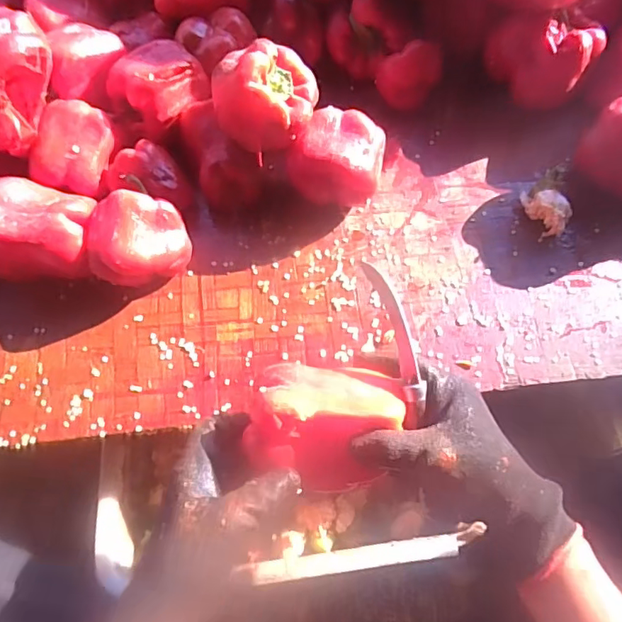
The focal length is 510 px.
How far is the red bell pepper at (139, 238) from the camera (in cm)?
46.3
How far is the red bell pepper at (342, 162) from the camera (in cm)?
48.7
